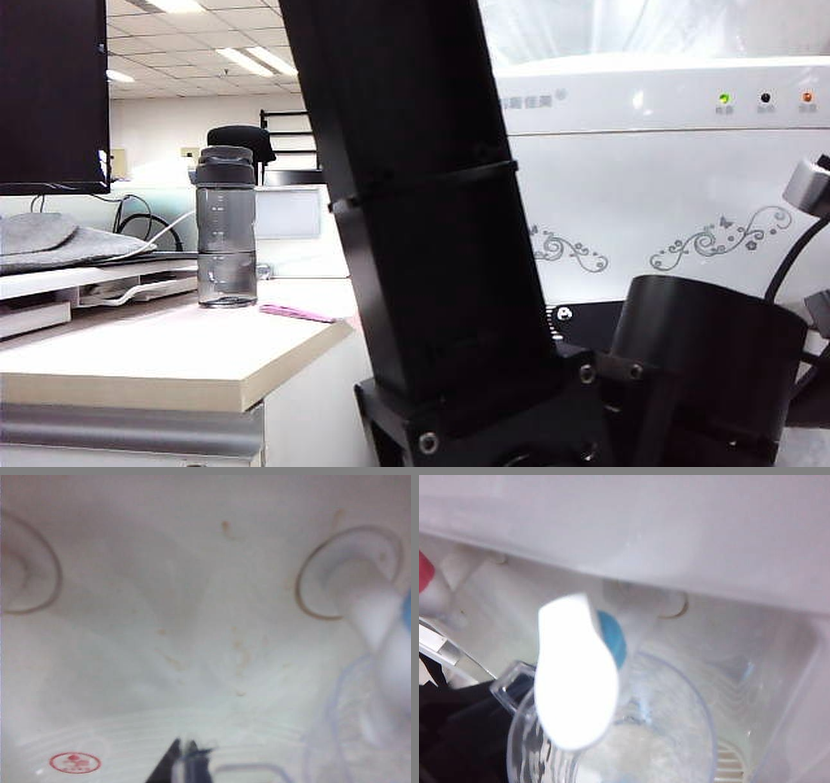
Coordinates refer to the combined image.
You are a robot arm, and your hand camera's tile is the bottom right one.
Input: Edge to edge, how wide is the blue tap at column 615, row 636? In inches, please. Tell me briefly.
Output: That'd be about 0.8 inches.
